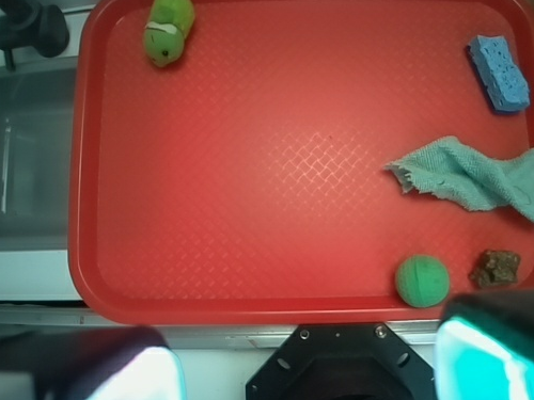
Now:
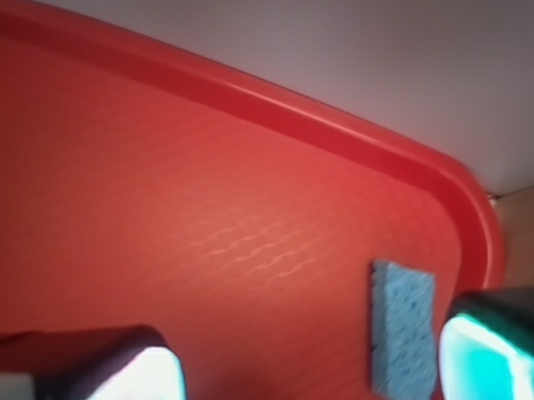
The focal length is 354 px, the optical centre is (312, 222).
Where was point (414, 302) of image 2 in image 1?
[499, 51]
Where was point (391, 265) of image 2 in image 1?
[479, 37]
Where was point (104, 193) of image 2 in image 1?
[309, 62]
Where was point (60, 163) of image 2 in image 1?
[278, 56]
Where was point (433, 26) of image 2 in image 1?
out of view
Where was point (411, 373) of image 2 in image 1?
[513, 87]
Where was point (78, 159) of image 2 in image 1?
[287, 51]
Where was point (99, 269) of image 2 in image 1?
[326, 99]
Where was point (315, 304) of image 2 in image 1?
[444, 79]
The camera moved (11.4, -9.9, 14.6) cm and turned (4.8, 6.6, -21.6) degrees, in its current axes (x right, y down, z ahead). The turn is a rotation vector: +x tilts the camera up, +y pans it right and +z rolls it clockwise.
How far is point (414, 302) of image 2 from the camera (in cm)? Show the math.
In image 1: (499, 51)
Lens distortion: too large to triangulate
Depth ≈ 17.3 cm
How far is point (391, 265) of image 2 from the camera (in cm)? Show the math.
In image 1: (479, 37)
Lens distortion: too large to triangulate
Depth ≈ 17.4 cm
